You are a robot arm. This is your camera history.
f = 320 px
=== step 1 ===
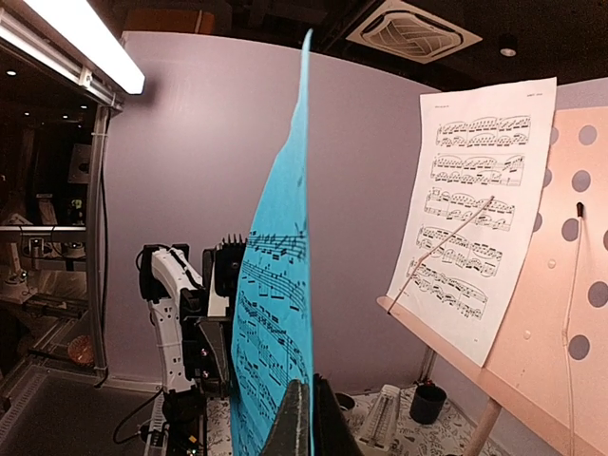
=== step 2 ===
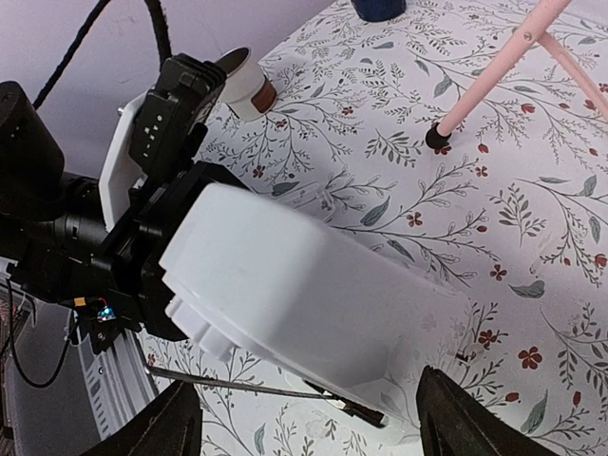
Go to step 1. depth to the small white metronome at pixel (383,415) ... 585 mm
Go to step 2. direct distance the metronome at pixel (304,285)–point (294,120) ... 367 mm
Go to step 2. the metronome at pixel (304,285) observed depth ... 58 mm
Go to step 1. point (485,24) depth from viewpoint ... 2351 mm
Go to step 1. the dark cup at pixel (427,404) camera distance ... 724 mm
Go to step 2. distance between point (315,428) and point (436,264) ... 158 mm
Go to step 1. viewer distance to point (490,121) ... 317 mm
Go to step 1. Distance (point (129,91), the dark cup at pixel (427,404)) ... 1046 mm
